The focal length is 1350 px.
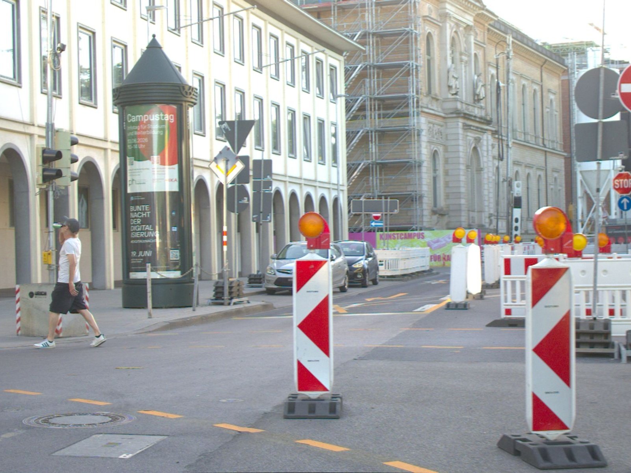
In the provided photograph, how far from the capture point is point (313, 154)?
6202 centimetres

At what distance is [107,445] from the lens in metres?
9.10

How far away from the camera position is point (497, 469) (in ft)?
27.0

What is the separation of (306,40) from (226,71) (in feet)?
40.0

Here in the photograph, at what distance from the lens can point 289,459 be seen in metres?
8.57

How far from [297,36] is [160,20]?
18711 mm

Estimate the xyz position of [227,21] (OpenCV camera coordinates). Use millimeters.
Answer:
(-3331, -8134, 51308)

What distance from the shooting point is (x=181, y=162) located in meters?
26.6

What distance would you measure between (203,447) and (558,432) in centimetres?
237

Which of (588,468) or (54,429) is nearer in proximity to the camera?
(588,468)

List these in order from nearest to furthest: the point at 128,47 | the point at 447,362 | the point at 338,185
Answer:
1. the point at 447,362
2. the point at 128,47
3. the point at 338,185

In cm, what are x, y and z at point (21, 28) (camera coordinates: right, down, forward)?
(-731, -515, 3349)

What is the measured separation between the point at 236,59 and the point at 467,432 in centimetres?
4286

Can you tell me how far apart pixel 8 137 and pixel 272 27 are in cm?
2582

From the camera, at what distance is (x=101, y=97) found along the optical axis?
38470 millimetres

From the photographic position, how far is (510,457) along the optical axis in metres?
8.55

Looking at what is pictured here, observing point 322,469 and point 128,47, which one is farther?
point 128,47

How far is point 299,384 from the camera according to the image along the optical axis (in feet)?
40.8

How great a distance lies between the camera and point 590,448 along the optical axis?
824 cm

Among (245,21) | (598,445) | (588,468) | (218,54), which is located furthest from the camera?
(245,21)

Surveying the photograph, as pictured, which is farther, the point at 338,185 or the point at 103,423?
the point at 338,185

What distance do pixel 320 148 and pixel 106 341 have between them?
46.6 metres

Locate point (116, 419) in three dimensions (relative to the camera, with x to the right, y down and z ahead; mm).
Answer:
(-1532, 1400, 10411)
